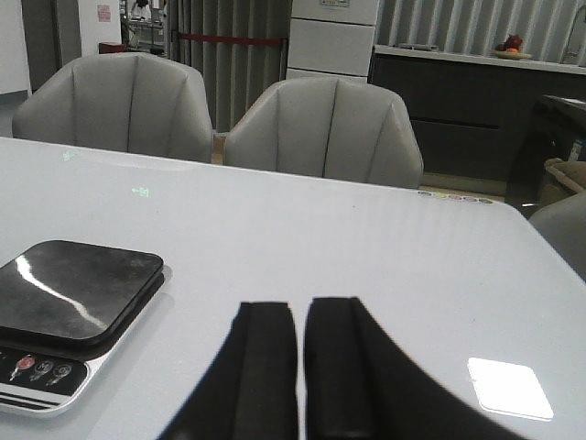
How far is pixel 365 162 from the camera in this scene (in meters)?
1.12

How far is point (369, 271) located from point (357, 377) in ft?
1.57

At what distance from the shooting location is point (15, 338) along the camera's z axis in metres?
0.35

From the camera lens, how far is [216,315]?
44.4 cm

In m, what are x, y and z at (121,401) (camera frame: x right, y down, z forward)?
(-0.125, 0.142, 0.336)

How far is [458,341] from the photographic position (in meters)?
0.45

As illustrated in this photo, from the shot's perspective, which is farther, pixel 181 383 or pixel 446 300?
pixel 446 300

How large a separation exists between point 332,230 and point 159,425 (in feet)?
1.29

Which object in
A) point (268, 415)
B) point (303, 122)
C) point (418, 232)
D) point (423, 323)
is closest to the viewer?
point (268, 415)

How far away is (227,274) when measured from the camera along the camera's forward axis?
518 millimetres

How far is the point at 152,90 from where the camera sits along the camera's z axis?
3.845ft

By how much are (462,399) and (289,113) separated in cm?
88.3

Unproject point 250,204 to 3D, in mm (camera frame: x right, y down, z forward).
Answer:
(-64, -7, 724)

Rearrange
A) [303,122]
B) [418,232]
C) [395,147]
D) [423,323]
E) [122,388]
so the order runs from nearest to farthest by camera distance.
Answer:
[122,388], [423,323], [418,232], [395,147], [303,122]

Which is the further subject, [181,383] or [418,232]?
[418,232]

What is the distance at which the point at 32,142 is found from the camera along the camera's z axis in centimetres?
92.8

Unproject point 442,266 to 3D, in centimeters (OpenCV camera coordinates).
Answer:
(19.8, 7.4, 58.8)

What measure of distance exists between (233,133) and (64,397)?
84.7 centimetres

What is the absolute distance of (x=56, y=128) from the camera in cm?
113.3

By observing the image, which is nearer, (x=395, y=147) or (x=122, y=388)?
(x=122, y=388)

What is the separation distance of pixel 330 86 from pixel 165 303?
85.2cm

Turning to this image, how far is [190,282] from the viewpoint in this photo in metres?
0.49

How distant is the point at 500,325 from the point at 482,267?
134 millimetres
